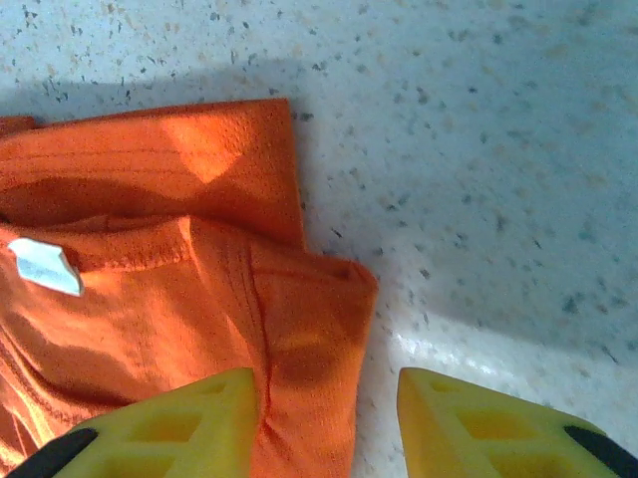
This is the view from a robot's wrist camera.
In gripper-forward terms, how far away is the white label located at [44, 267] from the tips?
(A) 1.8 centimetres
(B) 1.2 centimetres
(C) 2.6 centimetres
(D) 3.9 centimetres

D

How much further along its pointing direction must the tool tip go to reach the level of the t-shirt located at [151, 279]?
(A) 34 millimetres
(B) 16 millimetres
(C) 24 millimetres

A

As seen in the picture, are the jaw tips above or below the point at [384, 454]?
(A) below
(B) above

B

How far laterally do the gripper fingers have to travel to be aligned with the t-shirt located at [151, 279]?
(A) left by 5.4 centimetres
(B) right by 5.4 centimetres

A

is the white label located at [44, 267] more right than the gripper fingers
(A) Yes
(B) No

B

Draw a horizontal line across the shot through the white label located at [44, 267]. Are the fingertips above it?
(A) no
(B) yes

A

